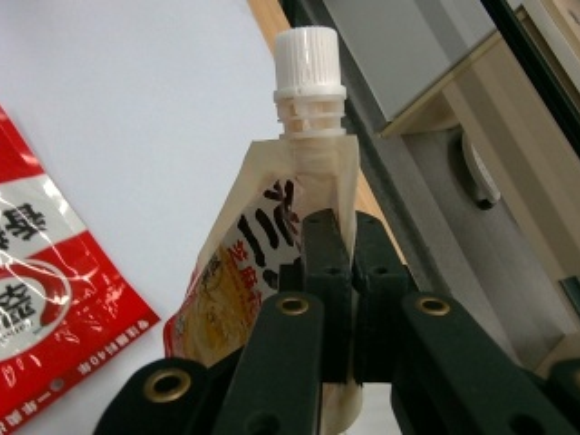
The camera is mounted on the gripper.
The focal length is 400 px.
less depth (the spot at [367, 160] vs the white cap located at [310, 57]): the white cap located at [310, 57]
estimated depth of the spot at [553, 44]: 43.8 inches
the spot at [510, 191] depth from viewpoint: 51.6 inches
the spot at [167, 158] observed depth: 15.8 inches
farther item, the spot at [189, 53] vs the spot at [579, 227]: the spot at [579, 227]
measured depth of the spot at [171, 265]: 14.1 inches
